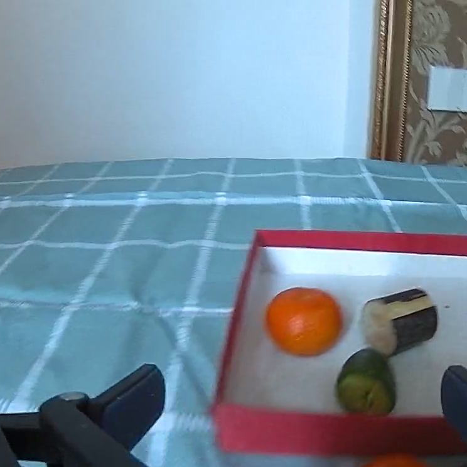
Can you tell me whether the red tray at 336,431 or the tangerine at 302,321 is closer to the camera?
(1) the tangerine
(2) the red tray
2
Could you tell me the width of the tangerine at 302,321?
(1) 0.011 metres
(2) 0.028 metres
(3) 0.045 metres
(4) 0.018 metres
3
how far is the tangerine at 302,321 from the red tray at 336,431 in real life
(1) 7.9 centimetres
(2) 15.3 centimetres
1
